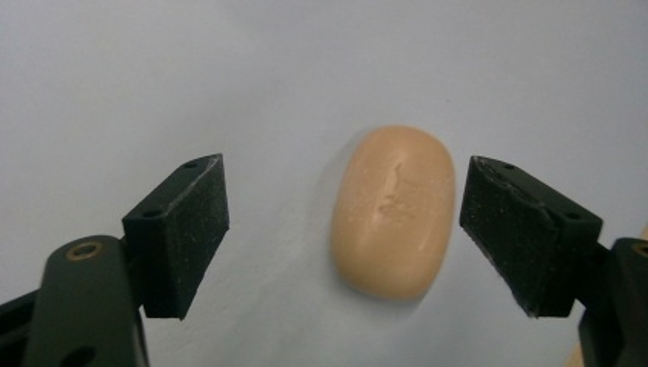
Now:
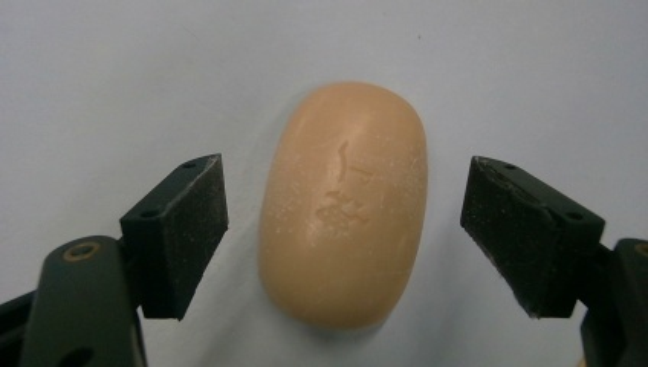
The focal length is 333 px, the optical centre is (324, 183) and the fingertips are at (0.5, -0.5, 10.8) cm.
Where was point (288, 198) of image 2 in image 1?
[358, 197]
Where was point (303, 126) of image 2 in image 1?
[368, 151]
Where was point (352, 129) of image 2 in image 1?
[404, 155]
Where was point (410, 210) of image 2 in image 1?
[443, 213]
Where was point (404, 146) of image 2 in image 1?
[440, 170]
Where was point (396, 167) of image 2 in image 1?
[434, 183]
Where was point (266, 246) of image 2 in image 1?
[340, 230]
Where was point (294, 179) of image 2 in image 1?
[362, 185]
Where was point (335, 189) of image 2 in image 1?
[392, 194]
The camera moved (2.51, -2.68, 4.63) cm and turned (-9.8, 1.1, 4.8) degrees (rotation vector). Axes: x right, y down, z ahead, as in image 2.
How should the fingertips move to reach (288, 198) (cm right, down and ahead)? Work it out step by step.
Same point in image 1: (358, 197)
Lens distortion: small
Without the rotation = (358, 197) rotated by (9.8, -1.1, -4.8) degrees = (350, 137)
Parallax in x = 350 - 288 = 62 px
Pixels from centre = 350 - 324 = 26 px
Depth = (focal length * move right - pixels from centre * move ahead) / parallax = (333 * 2.51 - 26 * 4.63) / 62 = (835.83 - 120.38) / 62 = 715.45 / 62 = 11.5 cm
Right of the camera = (x - centre x) * depth / focal length = (288 - 324) * 11.5 / 333 = -1.2 cm
Down from the camera = (y - centre y) * depth / focal length = (198 - 183) * 11.5 / 333 = 0.5 cm
Offset = (right, down, depth) - fingertips = (-1.2, 0.5, 11.5) - (0.5, -0.5, 10.8) = (-1.7, 1.0, 0.7) cm
Is that point where the fingertips would close? maybe
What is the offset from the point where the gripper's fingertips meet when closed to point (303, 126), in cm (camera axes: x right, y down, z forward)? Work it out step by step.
Same point in image 1: (368, 151)
Lens distortion: small
Without the rotation = (368, 151) rotated by (9.8, -1.1, -4.8) degrees = (357, 89)
Parallax in x = 357 - 303 = 54 px
Pixels from centre = 357 - 324 = 33 px
Depth = (focal length * move right - pixels from centre * move ahead) / parallax = (333 * 2.51 - 33 * 4.63) / 54 = (835.83 - 152.79) / 54 = 683.04 / 54 = 12.6 cm
Right of the camera = (x - centre x) * depth / focal length = (303 - 324) * 12.6 / 333 = -0.8 cm
Down from the camera = (y - centre y) * depth / focal length = (126 - 183) * 12.6 / 333 = -2.2 cm
Offset = (right, down, depth) - fingertips = (-0.8, -2.2, 12.6) - (0.5, -0.5, 10.8) = (-1.3, -1.7, 1.8) cm
Is that point where the fingertips would close? no
